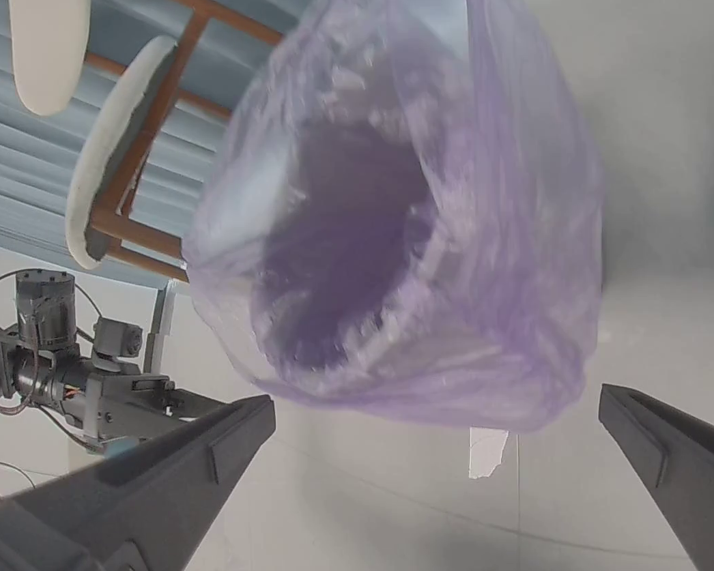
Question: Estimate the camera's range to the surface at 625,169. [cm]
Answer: 26.3 cm

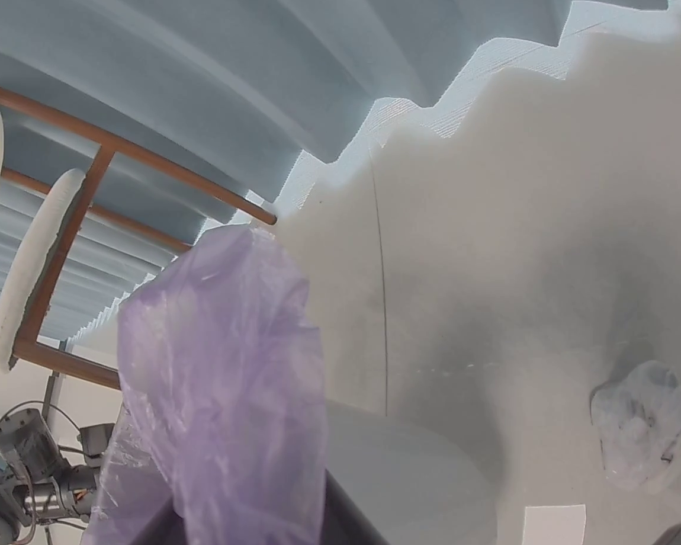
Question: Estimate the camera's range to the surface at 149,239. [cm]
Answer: 77.0 cm

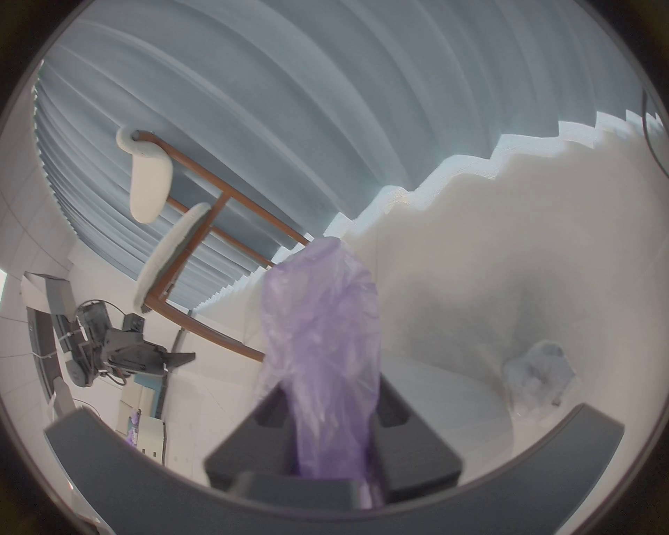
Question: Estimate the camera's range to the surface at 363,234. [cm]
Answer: 53.6 cm

